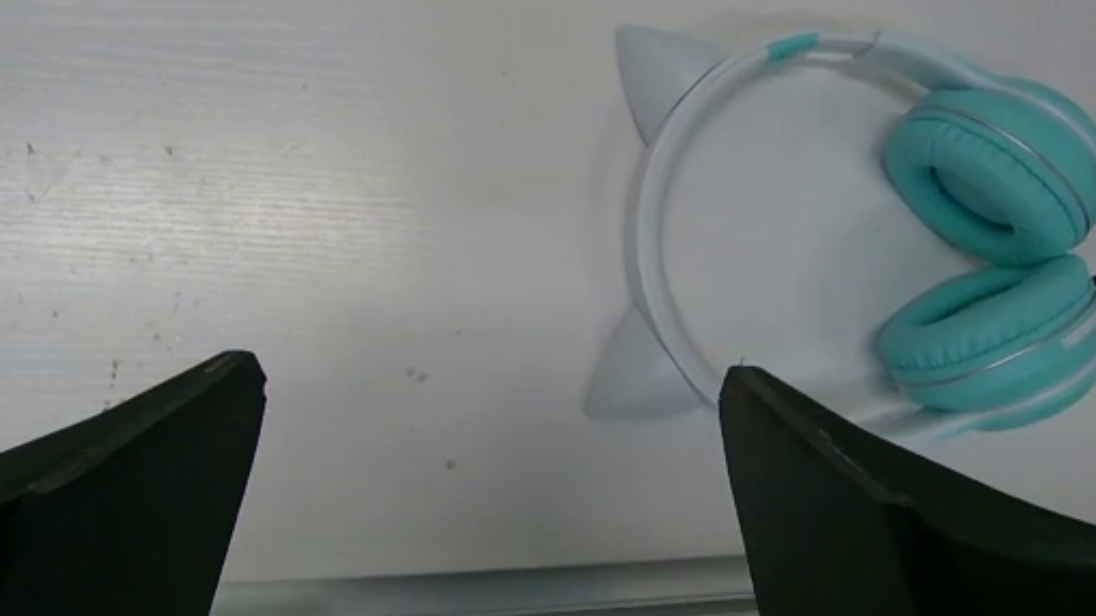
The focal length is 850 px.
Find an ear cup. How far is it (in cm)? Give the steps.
Pixel: (991, 171)
Edge pixels: (899, 123), (1091, 226)
Size in the image = √((1091 − 899)² + (226 − 123)²) = 218 px
Physical size ≈ 8.4 cm
Depth = focal length × physical size / size in the image = 850 × 8.4 / 218 = 32.8 cm
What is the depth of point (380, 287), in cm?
35.0
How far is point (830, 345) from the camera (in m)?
0.388
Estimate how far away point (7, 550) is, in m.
0.079
